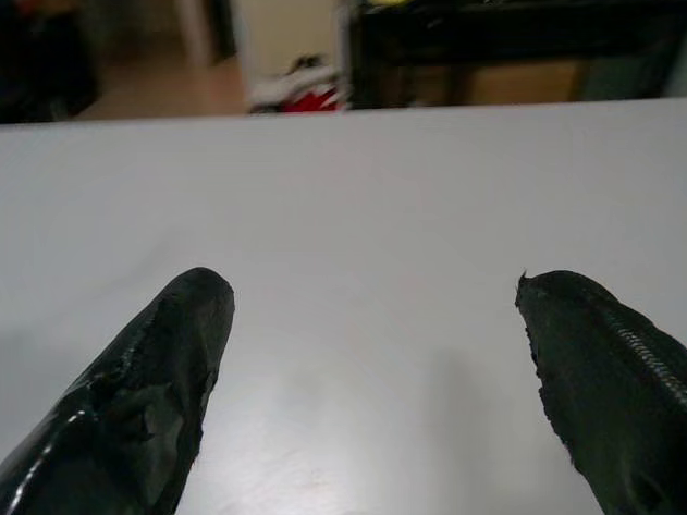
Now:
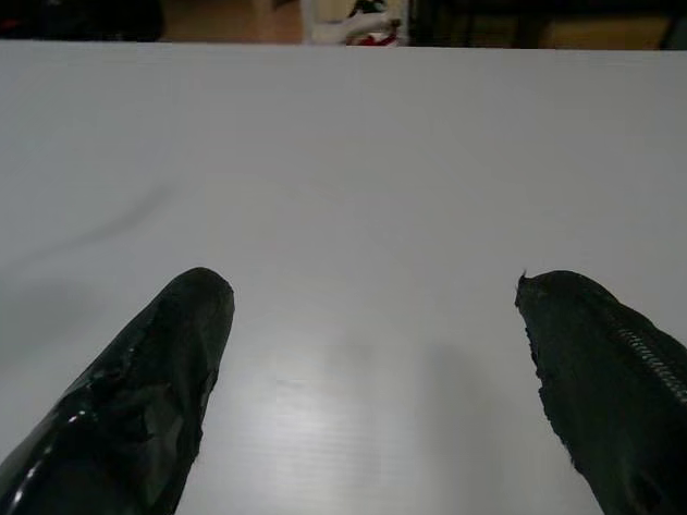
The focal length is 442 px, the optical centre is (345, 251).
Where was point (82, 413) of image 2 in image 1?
on the gripper
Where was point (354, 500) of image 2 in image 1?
out of view
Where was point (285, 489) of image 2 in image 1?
out of view
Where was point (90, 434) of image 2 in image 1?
on the gripper
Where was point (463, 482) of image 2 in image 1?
out of view
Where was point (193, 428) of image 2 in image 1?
on the gripper
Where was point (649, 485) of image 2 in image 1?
on the gripper
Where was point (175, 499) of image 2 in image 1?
on the gripper
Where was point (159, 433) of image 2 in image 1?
on the gripper
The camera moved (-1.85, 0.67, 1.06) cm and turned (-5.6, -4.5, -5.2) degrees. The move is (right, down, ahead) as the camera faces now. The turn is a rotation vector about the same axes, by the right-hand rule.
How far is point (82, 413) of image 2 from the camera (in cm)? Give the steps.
In image 1: it moves with the camera, so can't triangulate
Depth by eye ≈ 5.7 cm
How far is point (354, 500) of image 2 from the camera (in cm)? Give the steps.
In image 1: out of view, so can't triangulate
Depth by eye ≈ 16.9 cm
